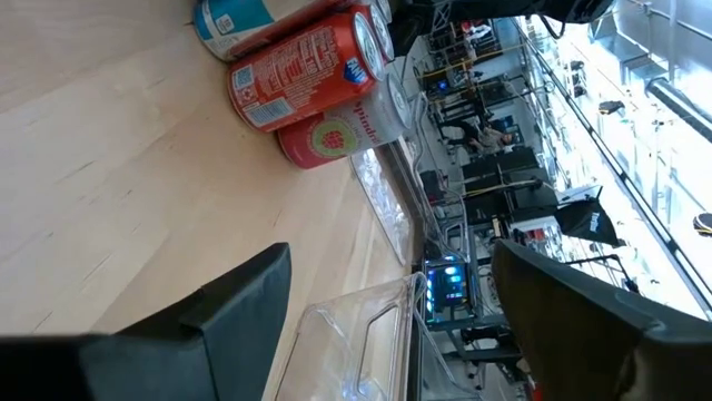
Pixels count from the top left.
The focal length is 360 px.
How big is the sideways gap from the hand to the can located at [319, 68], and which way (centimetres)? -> left 3.6
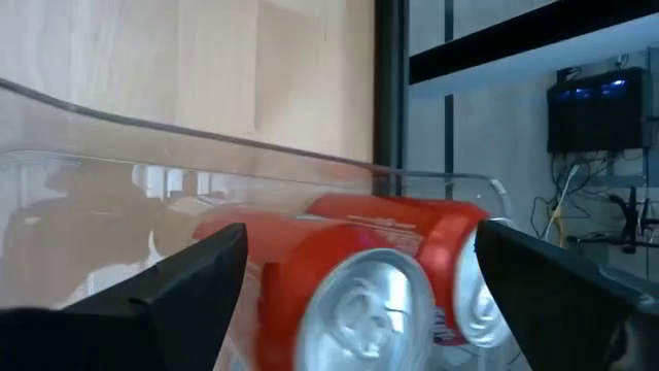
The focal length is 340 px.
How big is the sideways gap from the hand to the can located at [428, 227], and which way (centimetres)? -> right 3.3
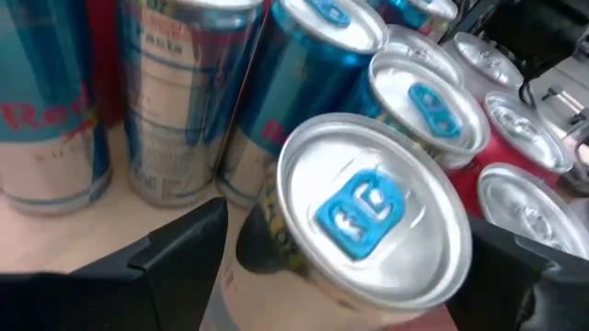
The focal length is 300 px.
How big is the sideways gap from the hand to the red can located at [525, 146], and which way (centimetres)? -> right 10.2
